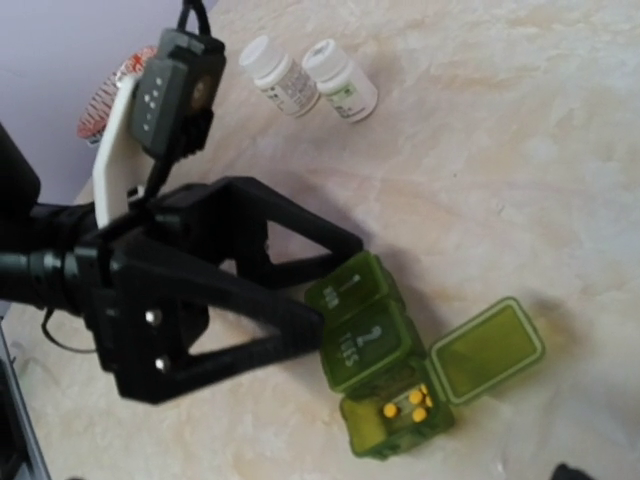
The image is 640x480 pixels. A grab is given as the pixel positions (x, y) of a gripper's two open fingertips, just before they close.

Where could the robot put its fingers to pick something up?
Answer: [[316, 112], [375, 61]]

